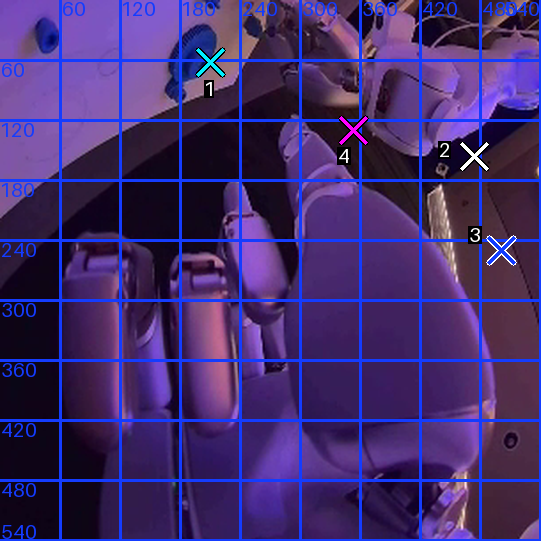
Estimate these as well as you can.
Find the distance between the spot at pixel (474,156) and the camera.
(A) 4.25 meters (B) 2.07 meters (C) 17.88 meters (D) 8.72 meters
B
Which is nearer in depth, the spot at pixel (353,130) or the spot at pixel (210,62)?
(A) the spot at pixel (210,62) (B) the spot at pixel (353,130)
A
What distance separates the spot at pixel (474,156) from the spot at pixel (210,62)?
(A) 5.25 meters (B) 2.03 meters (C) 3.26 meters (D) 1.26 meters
C
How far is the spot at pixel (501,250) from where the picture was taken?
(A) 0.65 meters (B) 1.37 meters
B
